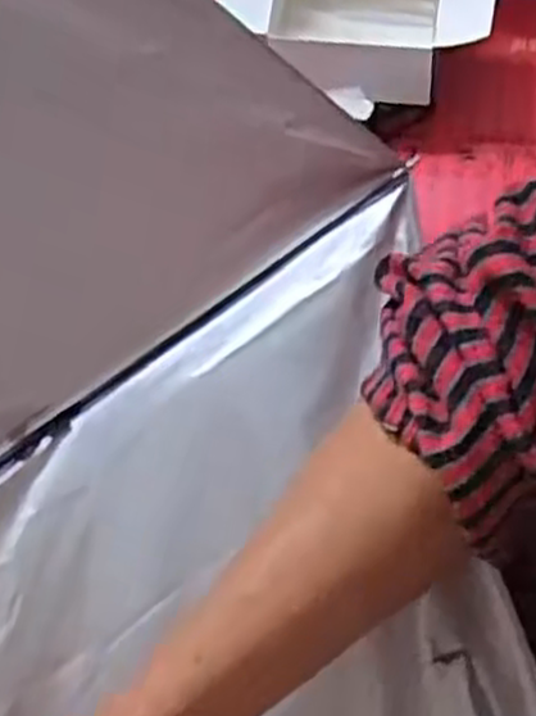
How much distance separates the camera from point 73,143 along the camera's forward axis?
383 mm

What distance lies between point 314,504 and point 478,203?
0.474 meters

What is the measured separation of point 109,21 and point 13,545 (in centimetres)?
20.9

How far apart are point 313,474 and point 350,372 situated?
9.3cm

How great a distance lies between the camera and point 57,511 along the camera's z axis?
16.27 inches

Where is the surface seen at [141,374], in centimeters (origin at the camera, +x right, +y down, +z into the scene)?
(-5.1, 0.6, 41.7)

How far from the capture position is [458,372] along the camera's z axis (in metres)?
0.300

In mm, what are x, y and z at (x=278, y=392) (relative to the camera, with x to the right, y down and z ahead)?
(6, 14, 415)

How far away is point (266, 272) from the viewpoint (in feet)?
1.343

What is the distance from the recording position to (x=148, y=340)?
1.372ft

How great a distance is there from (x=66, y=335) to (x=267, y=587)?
0.146 meters

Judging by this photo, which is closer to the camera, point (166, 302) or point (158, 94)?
point (158, 94)

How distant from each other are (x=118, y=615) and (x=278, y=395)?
0.359ft

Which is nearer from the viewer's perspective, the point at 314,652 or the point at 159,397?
the point at 314,652

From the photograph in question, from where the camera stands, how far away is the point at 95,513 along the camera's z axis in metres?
0.414

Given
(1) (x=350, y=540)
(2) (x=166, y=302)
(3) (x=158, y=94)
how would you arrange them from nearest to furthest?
(1) (x=350, y=540), (3) (x=158, y=94), (2) (x=166, y=302)

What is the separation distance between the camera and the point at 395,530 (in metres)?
0.323

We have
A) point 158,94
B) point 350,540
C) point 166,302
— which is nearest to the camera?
point 350,540

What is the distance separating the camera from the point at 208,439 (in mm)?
417

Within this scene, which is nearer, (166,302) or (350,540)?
(350,540)

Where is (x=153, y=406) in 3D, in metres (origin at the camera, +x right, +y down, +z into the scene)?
(-0.046, 0.020, 0.415)

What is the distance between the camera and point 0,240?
0.395 m

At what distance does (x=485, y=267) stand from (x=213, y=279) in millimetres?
151
